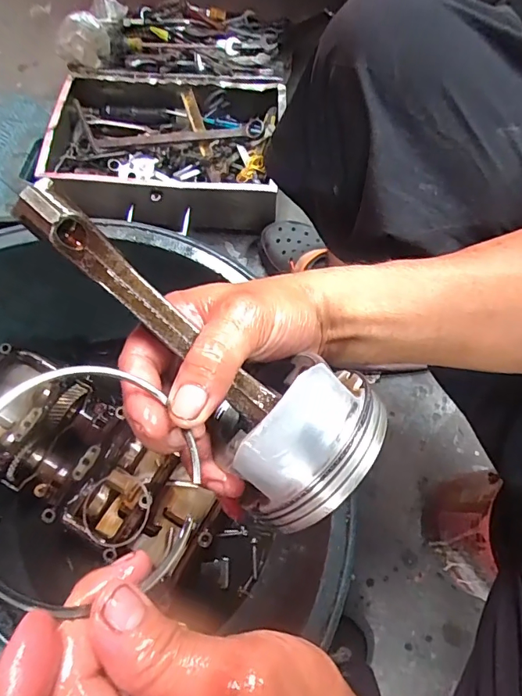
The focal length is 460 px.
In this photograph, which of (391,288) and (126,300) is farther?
(391,288)

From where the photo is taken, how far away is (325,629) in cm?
39.2

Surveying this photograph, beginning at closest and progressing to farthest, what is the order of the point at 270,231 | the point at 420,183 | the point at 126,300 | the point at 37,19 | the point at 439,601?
1. the point at 126,300
2. the point at 420,183
3. the point at 439,601
4. the point at 270,231
5. the point at 37,19

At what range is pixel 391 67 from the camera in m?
0.29

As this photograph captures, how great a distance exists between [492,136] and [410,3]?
99mm

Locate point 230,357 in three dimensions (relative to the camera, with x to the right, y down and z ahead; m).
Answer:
(-0.013, 0.004, 0.202)

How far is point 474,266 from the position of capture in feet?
0.92

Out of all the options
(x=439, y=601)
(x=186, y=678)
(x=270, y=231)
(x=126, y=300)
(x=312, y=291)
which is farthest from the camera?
(x=270, y=231)

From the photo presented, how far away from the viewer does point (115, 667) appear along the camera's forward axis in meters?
0.15

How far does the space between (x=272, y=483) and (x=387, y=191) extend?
0.714 feet

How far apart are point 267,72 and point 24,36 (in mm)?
602

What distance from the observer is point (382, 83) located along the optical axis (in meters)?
0.29

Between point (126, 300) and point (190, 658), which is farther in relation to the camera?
point (126, 300)

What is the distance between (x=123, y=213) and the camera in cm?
78.3

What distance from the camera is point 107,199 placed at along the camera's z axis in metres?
0.76

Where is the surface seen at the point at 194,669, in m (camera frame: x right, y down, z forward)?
(-0.021, 0.103, 0.146)

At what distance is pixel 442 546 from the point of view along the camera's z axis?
1.955 ft

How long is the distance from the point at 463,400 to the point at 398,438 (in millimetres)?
339

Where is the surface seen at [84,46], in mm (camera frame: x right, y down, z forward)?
(-318, -542, 820)

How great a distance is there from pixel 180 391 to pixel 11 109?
92.0 cm

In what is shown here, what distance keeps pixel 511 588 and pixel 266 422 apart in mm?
307

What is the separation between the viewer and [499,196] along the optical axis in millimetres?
312

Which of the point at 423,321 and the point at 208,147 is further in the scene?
the point at 208,147
